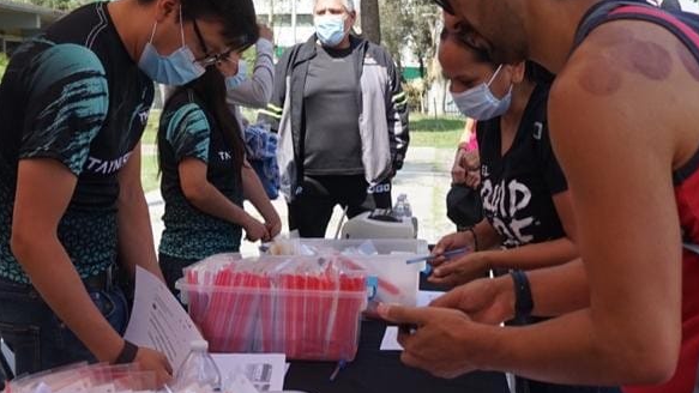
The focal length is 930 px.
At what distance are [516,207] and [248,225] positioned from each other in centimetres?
129

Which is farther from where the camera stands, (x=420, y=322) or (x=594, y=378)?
(x=420, y=322)

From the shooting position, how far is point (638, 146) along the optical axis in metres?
0.93

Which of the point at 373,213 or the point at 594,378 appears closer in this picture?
the point at 594,378

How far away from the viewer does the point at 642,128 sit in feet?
3.07

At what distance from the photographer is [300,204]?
203 inches

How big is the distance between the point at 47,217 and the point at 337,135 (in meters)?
3.50

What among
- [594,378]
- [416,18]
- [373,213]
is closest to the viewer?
[594,378]

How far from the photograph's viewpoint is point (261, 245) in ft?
9.97

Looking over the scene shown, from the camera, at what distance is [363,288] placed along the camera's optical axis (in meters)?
2.15

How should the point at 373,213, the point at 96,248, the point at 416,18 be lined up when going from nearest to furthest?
the point at 96,248 → the point at 373,213 → the point at 416,18

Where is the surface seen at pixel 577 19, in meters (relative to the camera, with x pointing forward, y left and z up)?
(1.13, -0.28, 0.21)

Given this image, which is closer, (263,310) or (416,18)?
(263,310)

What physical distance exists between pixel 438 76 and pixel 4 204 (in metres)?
29.8

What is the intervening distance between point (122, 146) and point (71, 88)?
10.9 inches

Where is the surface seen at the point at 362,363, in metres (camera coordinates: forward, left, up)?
(2.18, -0.03, -0.39)

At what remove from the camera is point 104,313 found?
2.04 m

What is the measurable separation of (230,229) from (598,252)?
225 cm

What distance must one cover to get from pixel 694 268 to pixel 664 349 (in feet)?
0.63

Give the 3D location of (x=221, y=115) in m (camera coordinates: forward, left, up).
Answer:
(3.12, 0.43, 0.27)

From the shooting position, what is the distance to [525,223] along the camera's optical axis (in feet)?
6.97

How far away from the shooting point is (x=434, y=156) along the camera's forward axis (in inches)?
641

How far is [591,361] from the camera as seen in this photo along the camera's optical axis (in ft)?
3.37
